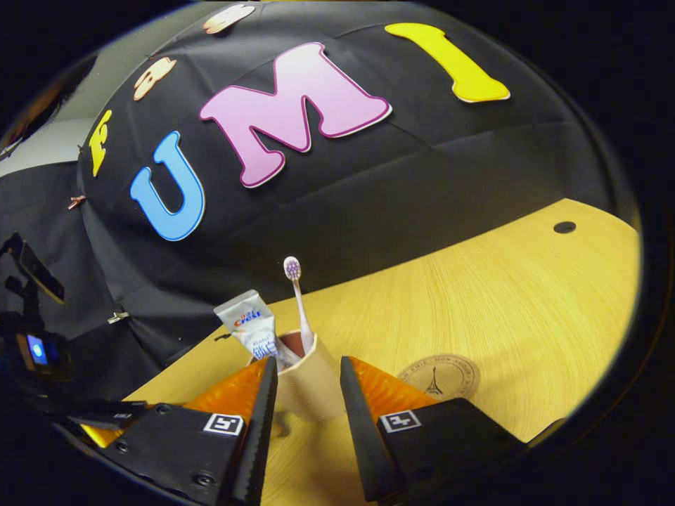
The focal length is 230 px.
Operator: Report the depth value at the spot at pixel (191,153).
A: 0.194 m
B: 0.426 m
Robot: B
Operator: Report the depth value at the spot at pixel (361,203).
A: 0.440 m
B: 0.280 m
C: 0.178 m
Robot: A
Operator: Report the depth value at the spot at pixel (165,110).
A: 0.372 m
B: 0.984 m
C: 0.605 m
D: 1.599 m
Robot: A
